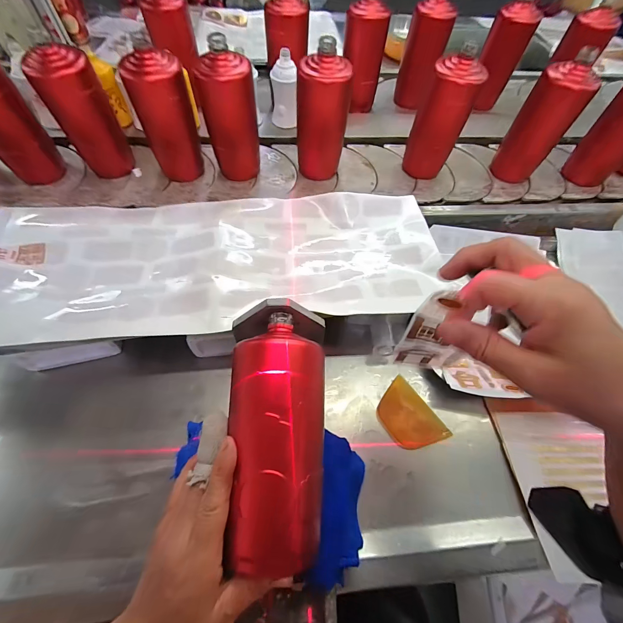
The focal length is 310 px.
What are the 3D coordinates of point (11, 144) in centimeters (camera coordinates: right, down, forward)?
(-45.8, -25.5, 46.9)

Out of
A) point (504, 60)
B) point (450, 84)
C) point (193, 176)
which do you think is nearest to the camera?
point (450, 84)

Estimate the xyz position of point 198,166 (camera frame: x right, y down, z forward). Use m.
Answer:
(-0.203, -0.262, 0.555)

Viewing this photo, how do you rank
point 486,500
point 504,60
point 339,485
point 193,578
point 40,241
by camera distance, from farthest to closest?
point 504,60 > point 40,241 > point 486,500 > point 339,485 > point 193,578

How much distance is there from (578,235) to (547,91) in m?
0.241

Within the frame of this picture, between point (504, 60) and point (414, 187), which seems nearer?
point (414, 187)

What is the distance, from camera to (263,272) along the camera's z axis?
0.414 m

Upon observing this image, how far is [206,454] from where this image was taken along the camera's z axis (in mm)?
247

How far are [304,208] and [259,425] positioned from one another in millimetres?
340

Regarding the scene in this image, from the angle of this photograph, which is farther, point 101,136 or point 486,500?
point 101,136

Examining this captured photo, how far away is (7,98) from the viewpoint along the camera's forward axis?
441mm

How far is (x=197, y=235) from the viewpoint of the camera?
43.6cm

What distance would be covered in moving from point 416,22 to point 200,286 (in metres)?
0.695

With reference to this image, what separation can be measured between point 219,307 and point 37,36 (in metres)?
0.434

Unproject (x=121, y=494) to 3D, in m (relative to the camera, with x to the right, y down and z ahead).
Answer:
(-0.197, 0.189, 0.318)

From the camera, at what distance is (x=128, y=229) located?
0.440 metres

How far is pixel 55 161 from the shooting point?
53.2 centimetres

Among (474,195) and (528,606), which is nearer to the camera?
(474,195)

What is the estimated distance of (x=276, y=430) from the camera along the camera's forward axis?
23.7 cm

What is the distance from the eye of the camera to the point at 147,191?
535 millimetres

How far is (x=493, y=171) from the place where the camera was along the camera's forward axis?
2.026 feet

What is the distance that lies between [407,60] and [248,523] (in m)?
0.871

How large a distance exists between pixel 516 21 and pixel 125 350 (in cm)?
92.8
